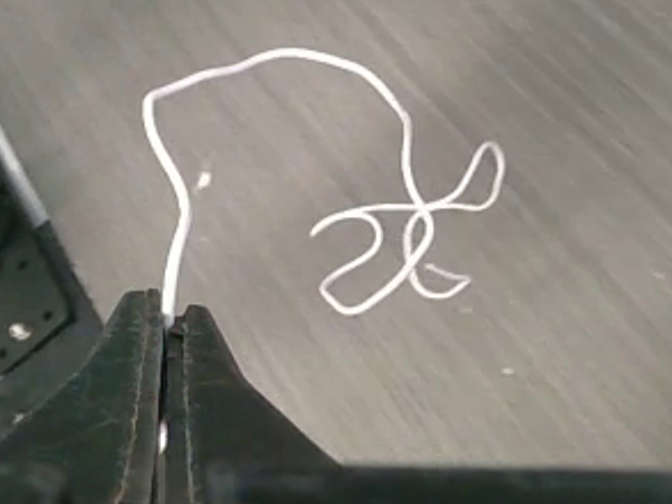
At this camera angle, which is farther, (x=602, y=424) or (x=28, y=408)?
(x=28, y=408)

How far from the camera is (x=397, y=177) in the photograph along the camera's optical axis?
1.558 ft

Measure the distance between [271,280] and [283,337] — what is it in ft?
0.104

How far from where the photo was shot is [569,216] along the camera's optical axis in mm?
442

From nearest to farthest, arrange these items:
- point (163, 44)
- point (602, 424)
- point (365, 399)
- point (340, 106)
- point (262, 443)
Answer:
point (262, 443)
point (602, 424)
point (365, 399)
point (340, 106)
point (163, 44)

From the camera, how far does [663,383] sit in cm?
41.6

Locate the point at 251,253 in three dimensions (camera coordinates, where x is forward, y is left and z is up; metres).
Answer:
(0.497, 0.047, -0.001)

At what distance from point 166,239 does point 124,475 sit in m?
0.452

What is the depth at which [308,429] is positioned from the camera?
0.466 metres

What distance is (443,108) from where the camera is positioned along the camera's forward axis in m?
0.473

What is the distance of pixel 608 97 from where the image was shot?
0.446m

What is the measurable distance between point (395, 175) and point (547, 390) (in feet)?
0.422

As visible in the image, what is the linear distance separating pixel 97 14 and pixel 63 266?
16.9 centimetres

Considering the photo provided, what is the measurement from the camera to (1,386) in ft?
1.760

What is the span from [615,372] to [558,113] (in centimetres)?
12.4

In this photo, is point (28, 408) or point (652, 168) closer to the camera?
point (652, 168)

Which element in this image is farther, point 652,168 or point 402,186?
point 402,186

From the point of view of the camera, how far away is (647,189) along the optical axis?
432 millimetres

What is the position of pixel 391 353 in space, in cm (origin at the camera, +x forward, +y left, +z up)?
(45.9, -2.6, -5.0)

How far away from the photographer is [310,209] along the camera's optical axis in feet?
1.604

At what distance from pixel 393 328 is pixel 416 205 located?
6.4 centimetres

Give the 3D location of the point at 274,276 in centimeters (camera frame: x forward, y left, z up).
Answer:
(48.9, 3.4, -1.3)

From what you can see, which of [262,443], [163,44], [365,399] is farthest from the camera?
[163,44]
